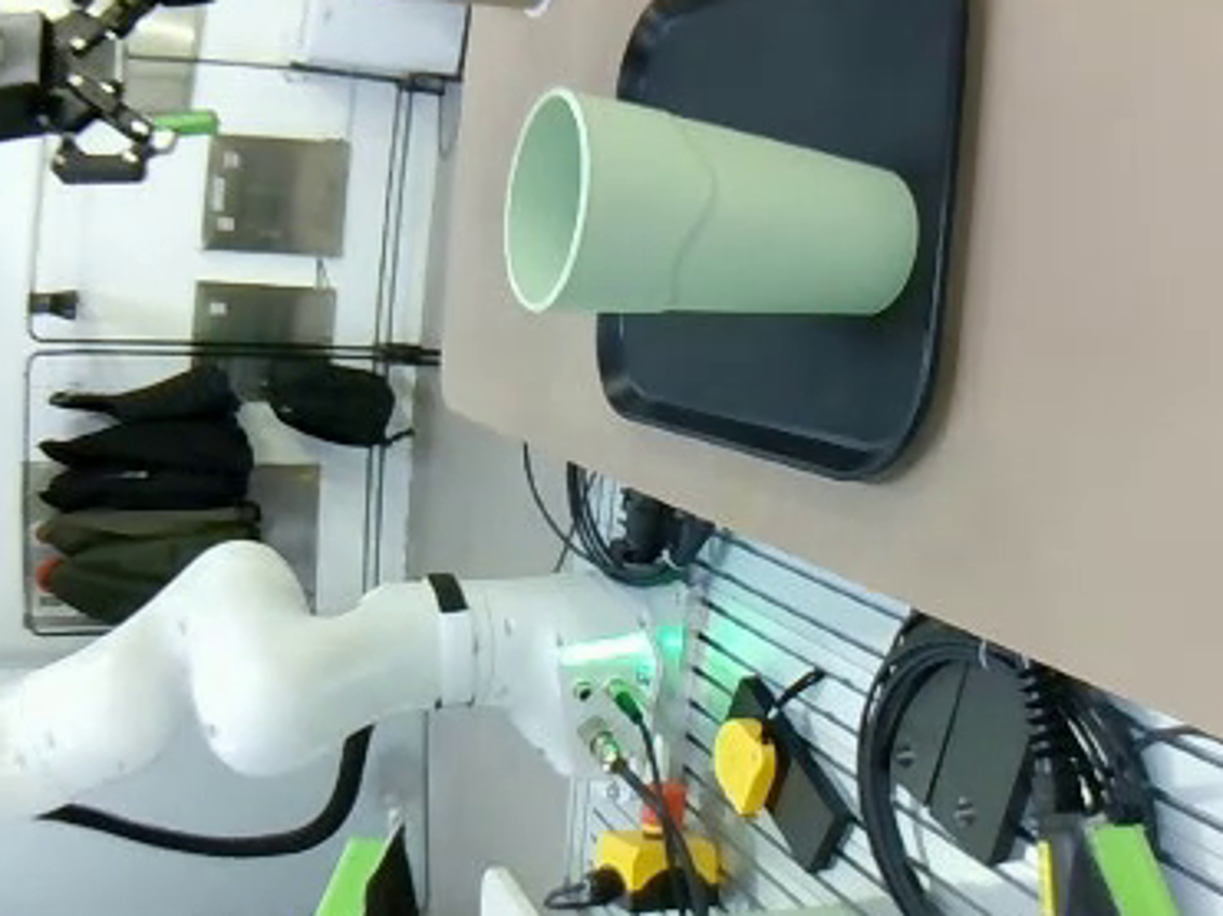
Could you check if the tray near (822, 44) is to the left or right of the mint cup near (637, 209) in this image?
right
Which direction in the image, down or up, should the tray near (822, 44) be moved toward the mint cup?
down
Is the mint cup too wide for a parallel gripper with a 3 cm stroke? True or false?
True
